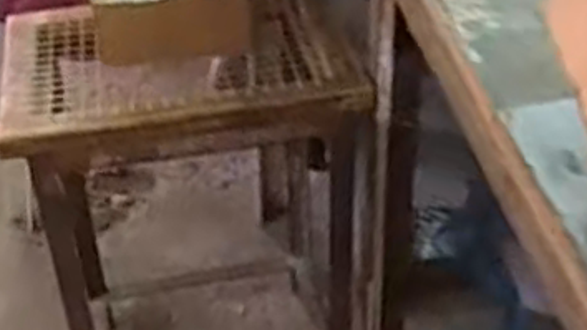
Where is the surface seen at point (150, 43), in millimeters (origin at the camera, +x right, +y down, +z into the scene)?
(-142, -119, 944)

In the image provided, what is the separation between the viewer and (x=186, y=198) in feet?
5.145

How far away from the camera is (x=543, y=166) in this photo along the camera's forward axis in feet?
1.588

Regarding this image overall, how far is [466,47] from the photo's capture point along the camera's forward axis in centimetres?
59.0

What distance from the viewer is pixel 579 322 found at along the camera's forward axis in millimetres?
443

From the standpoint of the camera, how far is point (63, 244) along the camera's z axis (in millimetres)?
928

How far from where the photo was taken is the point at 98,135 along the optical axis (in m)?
0.838

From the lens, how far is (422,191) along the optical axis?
3.641 ft

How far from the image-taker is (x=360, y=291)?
102.0 cm

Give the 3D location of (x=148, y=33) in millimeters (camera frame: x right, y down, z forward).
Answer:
(-143, -129, 940)

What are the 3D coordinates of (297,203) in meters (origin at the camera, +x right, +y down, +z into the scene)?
(0.004, 0.050, 1.258)

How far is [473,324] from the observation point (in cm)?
113.9

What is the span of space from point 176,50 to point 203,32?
32mm

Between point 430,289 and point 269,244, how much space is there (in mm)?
400
